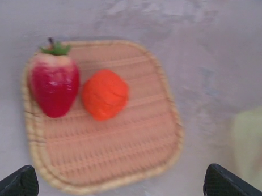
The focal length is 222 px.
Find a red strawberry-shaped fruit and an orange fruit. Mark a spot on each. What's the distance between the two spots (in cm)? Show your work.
Red strawberry-shaped fruit: pixel (54, 83), depth ≈ 24.0 cm
Orange fruit: pixel (104, 93), depth ≈ 25.1 cm
Difference in the image plane ≈ 5.5 cm
Depth difference = 25.1 - 24.0 = 1.1 cm
Straight-line distance = √(difference in the image plane² + depth difference²) = √(5.5² + 1.1²) = 5.6 cm
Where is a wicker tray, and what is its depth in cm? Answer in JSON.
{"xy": [109, 152], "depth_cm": 27.5}
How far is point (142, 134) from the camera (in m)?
0.297
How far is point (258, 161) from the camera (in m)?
0.345
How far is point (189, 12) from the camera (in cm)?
44.7
